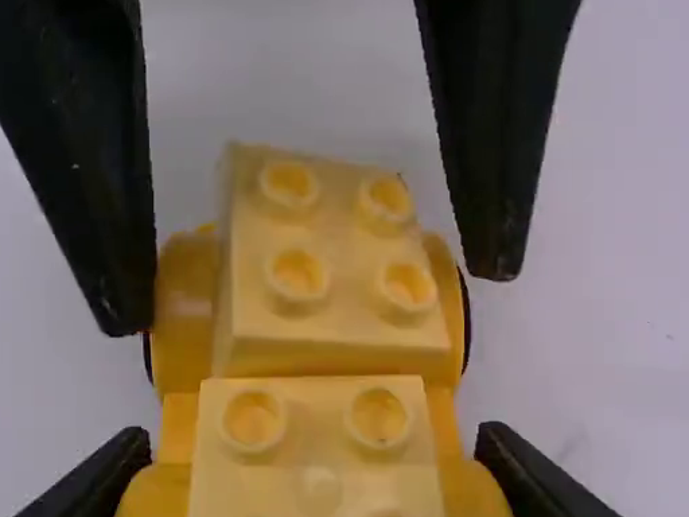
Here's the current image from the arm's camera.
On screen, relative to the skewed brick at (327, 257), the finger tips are lower.
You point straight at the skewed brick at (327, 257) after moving 0 cm right and 4 cm up.
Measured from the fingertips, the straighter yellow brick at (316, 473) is 3 cm away.
